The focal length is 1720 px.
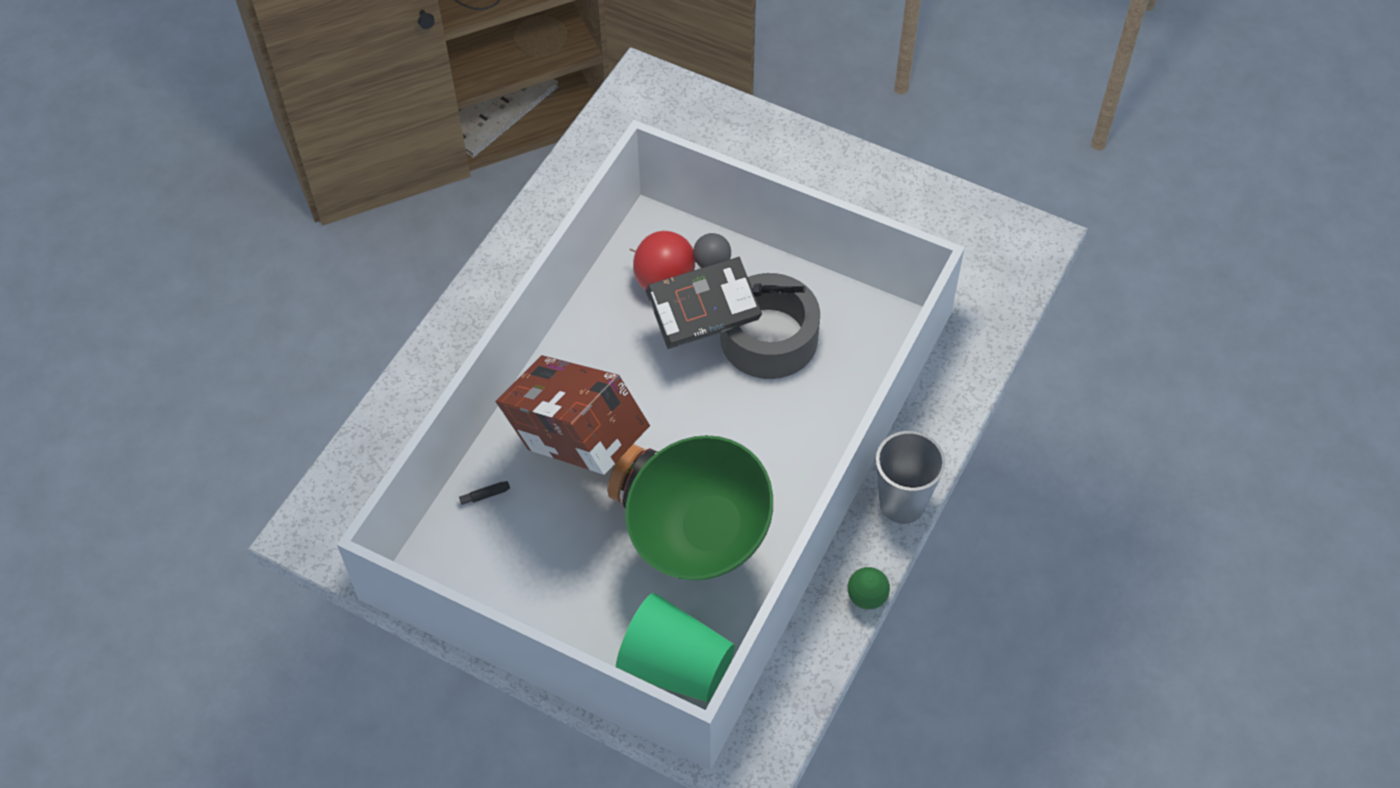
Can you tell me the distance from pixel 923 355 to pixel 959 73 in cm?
153.2

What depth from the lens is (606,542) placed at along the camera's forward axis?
1773 millimetres

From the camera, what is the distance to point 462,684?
8.531ft

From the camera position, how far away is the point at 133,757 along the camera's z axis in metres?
2.542

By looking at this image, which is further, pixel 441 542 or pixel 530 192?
pixel 530 192

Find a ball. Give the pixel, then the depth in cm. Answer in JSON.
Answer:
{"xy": [711, 250], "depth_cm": 188.3}

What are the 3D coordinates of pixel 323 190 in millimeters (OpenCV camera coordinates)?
(-657, -355, 3000)

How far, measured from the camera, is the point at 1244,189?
10.185ft

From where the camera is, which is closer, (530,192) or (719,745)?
(719,745)

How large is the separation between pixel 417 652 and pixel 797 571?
1130 mm

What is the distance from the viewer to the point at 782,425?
1.847 metres

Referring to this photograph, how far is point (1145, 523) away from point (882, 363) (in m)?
1.020

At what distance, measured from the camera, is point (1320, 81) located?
324.3 cm

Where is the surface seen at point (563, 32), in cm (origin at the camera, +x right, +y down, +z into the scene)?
(-24.4, -64.5, 306.6)

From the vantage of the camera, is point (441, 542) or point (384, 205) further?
point (384, 205)

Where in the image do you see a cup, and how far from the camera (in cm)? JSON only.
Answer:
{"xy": [910, 470], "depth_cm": 178.7}

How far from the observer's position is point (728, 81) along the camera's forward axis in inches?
115.70

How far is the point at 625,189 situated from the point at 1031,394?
1134 mm

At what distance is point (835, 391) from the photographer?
187.0 cm
